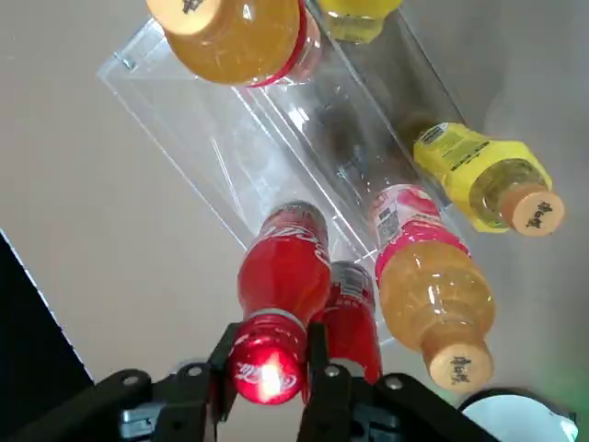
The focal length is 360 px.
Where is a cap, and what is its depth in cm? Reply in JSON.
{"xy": [532, 209], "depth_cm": 20.8}
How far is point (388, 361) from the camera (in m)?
0.535
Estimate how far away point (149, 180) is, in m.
0.476
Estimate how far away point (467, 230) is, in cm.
44.2
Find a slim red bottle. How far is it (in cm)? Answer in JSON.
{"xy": [282, 280], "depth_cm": 16.2}
